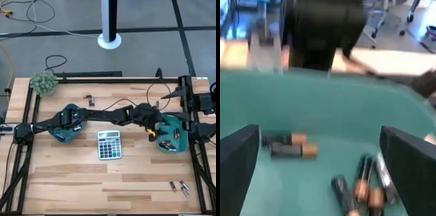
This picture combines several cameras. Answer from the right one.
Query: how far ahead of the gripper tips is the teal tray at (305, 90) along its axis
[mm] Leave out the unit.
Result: 108
